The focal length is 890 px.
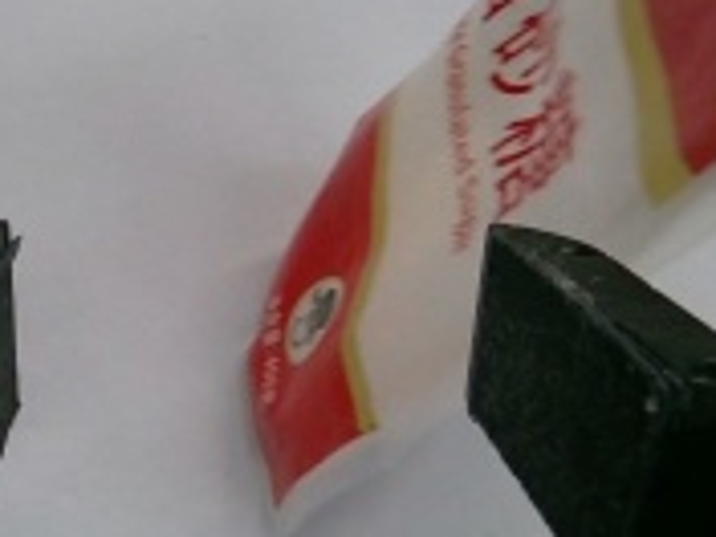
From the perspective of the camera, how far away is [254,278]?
0.836 ft

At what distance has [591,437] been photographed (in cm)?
8.8

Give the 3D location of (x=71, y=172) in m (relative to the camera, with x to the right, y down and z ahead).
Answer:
(-0.082, -0.028, 0.245)

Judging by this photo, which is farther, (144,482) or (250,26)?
(250,26)

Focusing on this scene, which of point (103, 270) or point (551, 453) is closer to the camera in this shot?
point (551, 453)

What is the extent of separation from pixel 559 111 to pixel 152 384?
0.387 ft

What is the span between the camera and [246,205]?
268 mm

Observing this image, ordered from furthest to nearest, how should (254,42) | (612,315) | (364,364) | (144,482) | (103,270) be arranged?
(254,42), (103,270), (144,482), (364,364), (612,315)

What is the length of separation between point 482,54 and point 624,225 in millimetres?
64

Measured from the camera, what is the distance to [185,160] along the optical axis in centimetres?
26.6

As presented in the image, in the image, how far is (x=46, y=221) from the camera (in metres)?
0.23

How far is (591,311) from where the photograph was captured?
9.0 centimetres

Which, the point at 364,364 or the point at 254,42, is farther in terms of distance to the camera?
the point at 254,42

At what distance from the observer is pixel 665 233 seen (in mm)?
134

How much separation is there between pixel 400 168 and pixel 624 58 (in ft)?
0.18

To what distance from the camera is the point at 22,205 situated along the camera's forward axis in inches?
9.15

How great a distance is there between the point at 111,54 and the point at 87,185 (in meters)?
0.05

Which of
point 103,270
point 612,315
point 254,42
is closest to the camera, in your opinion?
point 612,315

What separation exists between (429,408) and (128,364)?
0.09 meters

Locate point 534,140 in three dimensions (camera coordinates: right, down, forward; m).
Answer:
(0.031, -0.023, 0.172)

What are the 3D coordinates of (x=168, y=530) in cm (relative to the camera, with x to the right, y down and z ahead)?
(-4.5, 6.3, 20.6)

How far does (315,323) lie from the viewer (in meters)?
0.21

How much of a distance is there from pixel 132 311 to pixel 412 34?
0.567 ft
